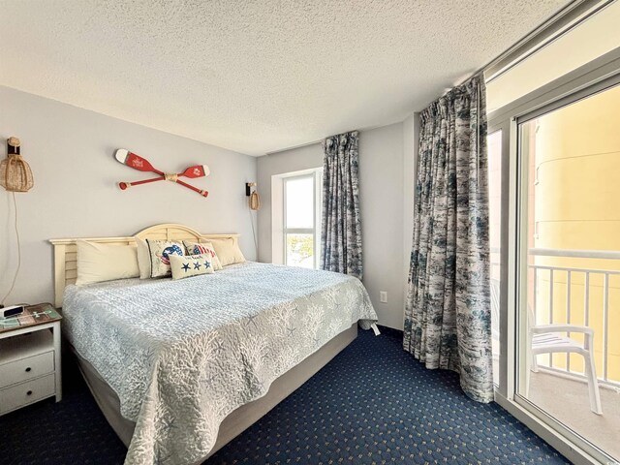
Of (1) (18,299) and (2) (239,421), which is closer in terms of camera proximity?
(2) (239,421)

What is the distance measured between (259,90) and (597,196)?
2.74 meters

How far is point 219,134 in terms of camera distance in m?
3.04

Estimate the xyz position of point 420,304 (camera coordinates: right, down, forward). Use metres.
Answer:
(0.99, 0.64, 2.22)

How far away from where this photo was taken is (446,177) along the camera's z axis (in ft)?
6.52

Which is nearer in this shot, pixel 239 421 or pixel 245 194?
pixel 239 421

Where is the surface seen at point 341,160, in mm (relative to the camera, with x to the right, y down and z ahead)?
(386, -884, 3053)

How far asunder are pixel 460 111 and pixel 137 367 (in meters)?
2.57

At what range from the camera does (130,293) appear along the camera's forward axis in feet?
6.15

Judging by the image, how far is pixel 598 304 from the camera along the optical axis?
6.22 feet

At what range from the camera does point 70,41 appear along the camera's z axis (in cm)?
149

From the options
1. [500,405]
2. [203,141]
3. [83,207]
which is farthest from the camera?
[203,141]

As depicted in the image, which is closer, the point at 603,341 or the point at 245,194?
the point at 603,341

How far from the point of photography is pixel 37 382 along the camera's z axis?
1.62 metres

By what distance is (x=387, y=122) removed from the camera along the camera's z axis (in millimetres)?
2725

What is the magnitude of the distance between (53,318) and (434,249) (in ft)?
9.39

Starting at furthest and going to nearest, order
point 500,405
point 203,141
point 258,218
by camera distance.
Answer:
point 258,218
point 203,141
point 500,405

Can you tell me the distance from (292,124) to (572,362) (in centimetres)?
334

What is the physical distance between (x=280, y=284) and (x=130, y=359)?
1.17 metres

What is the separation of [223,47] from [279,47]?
1.15ft

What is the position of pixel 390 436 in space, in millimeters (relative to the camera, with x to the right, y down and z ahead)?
(457, 1153, 1409)

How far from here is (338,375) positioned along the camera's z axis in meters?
2.00

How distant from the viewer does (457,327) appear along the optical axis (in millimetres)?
1866
